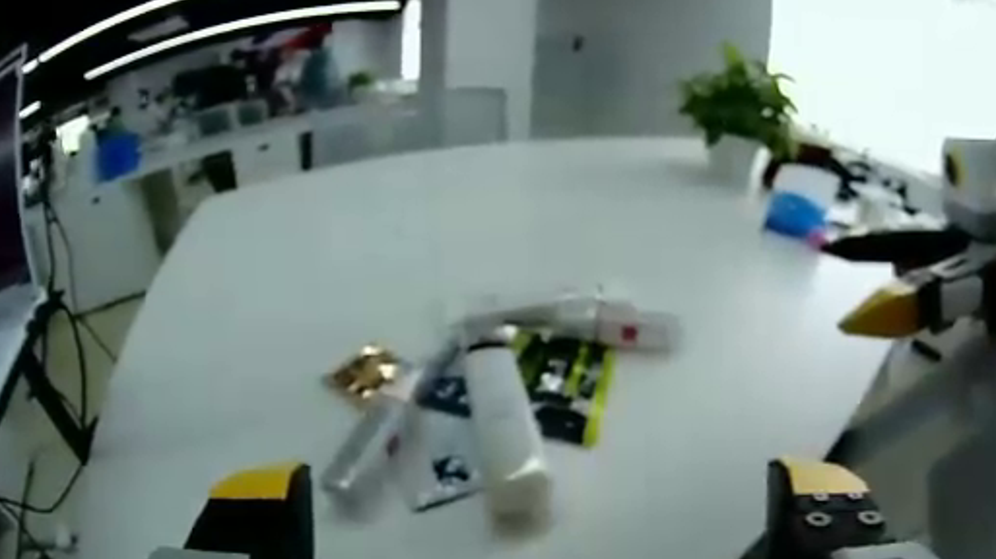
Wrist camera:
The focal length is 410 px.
Operator: Would a hand coming straight in from the left edge of the frame pass the white bottle near (507, 433)'s horizontal position before reaching the potted plant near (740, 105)'s?
[1] no
[2] yes
Robot: [2] yes
Operator: If the image were rotated by two quarter turns, would the potted plant sit on the left or right?
[1] right
[2] left
Robot: [2] left
Operator: After a quarter turn clockwise of the image, which of the potted plant or the white bottle near (507, 433) lies closer to the left edge?
[1] the white bottle
[2] the potted plant
Robot: [1] the white bottle
Operator: If the two objects were actually the same size, which would look smaller in the image, the white bottle near (507, 433) or the potted plant?
[1] the potted plant
[2] the white bottle
Robot: [1] the potted plant
Operator: If the camera were focused on the potted plant, would switching to the white bottle near (507, 433) mean focusing farther away?
[1] no
[2] yes
Robot: [1] no
